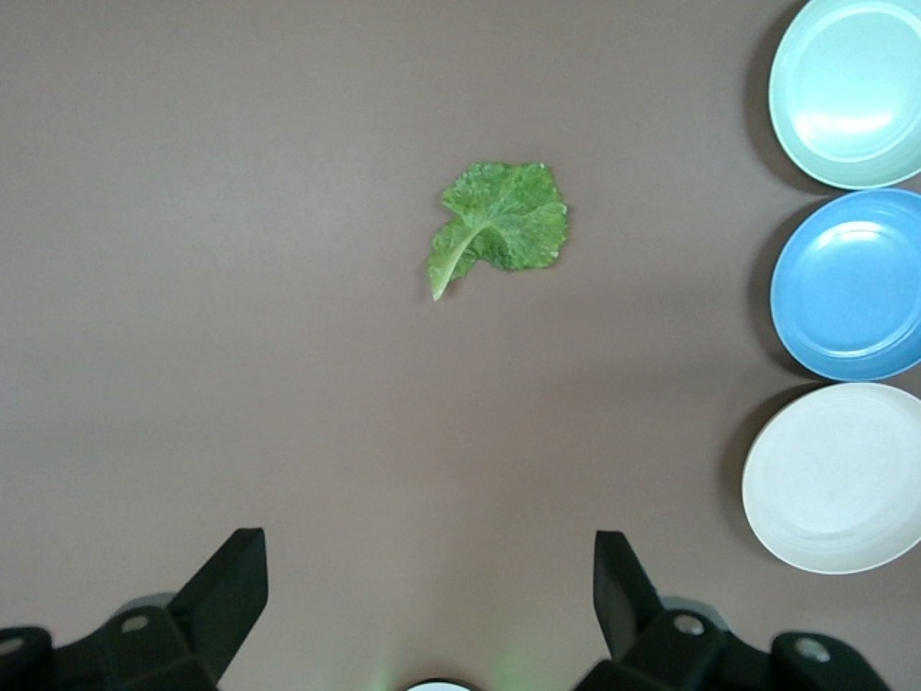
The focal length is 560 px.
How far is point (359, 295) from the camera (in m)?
0.607
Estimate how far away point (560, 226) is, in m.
0.572
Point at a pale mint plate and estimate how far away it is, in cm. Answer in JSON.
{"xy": [845, 72], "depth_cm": 53.7}
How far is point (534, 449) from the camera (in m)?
0.635
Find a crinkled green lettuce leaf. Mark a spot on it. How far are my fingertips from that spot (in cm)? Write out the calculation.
Where the fingertips would meet: at (430, 562), depth ≈ 16.4 cm
Crinkled green lettuce leaf: at (507, 223), depth ≈ 57.1 cm
Ahead = object depth - fingertip depth = 57.1 - 16.4 = 40.7 cm
Right of the fingertips ≈ 5.3 cm
Down from the fingertips ≈ -19.3 cm
Distance = √(ahead² + right² + down²) = √(40.7² + 5.3² + (-19.3)²) = 45.4 cm
